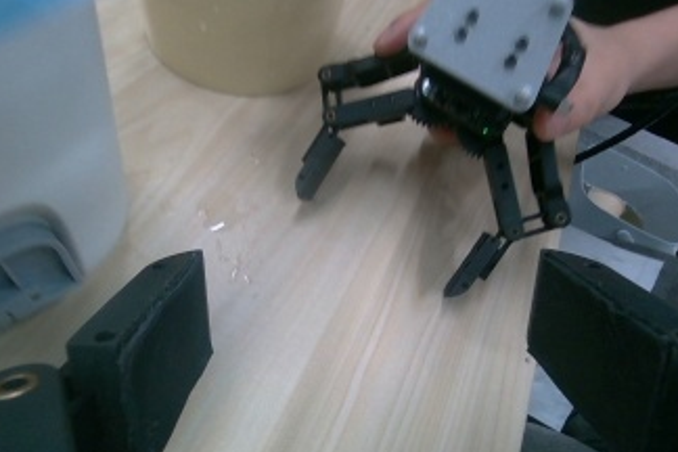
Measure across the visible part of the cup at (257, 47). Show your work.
Real size ≈ 11.8 cm
Opposite edges: (151, 47), (329, 47)
Size in pixels = 329 − 151 = 178 px
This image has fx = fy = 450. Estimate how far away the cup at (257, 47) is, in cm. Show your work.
Depth = focal length × real size / size in pixels = 450 × 11.8 / 178 = 29.8 cm
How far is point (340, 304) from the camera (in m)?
0.235
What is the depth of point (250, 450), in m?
0.189
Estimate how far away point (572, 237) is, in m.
0.369
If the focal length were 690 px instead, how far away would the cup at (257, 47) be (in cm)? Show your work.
Depth = focal length × real size / size in pixels = 690 × 11.8 / 178 = 45.7 cm
